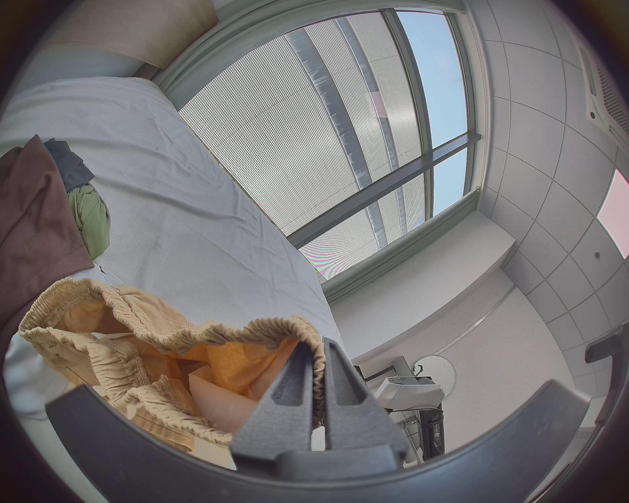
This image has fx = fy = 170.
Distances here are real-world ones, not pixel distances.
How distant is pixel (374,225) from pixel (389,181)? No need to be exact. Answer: Measured in 3D, the distance from pixel (389,181) to pixel (374,225) is 0.5 m.
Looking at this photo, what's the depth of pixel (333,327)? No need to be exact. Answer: The camera sees pixel (333,327) at a depth of 1.2 m.
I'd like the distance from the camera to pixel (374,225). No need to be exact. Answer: Pixel (374,225) is at a depth of 1.7 m.
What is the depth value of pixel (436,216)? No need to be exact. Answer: The distance from the camera to pixel (436,216) is 1.9 m.
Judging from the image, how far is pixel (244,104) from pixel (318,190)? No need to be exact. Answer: In the real scene, pixel (244,104) and pixel (318,190) are separated by 0.8 m, point to point.
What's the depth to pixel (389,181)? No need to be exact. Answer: The distance between the camera and pixel (389,181) comes out to 1.4 m.
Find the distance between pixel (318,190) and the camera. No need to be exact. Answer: Pixel (318,190) lies at roughly 1.4 m from the camera.
